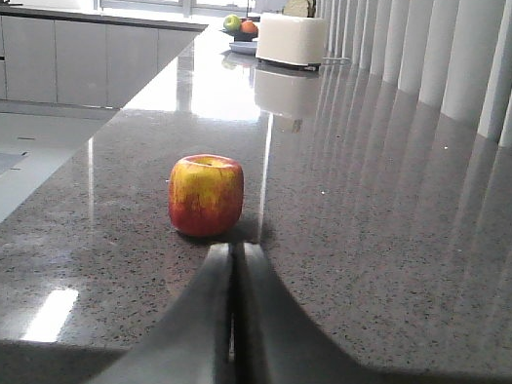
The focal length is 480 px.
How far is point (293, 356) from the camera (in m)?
0.074
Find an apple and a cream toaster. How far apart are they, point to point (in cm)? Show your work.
Apple: pixel (205, 192), depth: about 40.5 cm
Cream toaster: pixel (290, 40), depth: about 159.7 cm
Offset across the image: about 46.4 cm
Depth offset = 159.7 - 40.5 = 119.2 cm
Total distance = sqrt(offset across the image^2 + depth offset^2) = sqrt(46.4^2 + 119.2^2) = 127.9 cm
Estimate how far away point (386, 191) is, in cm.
58.6
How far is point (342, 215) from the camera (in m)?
0.506
